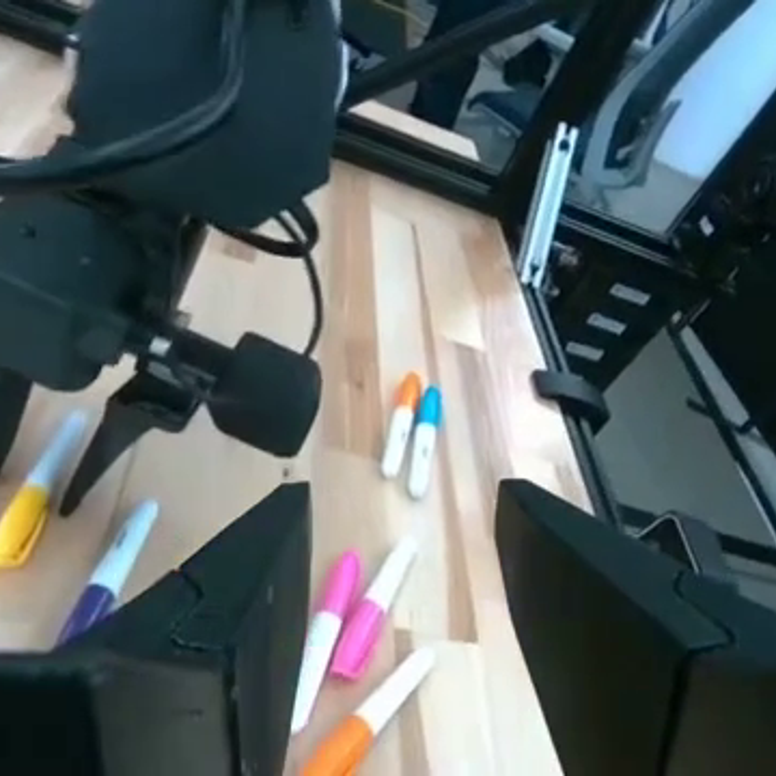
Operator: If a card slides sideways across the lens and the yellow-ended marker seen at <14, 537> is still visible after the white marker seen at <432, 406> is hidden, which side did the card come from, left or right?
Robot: right
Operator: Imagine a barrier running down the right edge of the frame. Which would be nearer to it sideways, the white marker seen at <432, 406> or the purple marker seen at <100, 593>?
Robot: the white marker
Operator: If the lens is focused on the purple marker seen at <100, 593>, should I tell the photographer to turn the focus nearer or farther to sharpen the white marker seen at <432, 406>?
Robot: farther
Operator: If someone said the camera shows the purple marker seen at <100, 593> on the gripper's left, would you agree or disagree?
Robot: agree
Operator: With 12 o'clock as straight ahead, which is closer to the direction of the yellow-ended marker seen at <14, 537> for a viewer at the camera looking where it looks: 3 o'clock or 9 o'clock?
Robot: 9 o'clock
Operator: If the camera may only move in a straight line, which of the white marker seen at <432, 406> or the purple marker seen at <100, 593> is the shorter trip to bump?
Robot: the purple marker
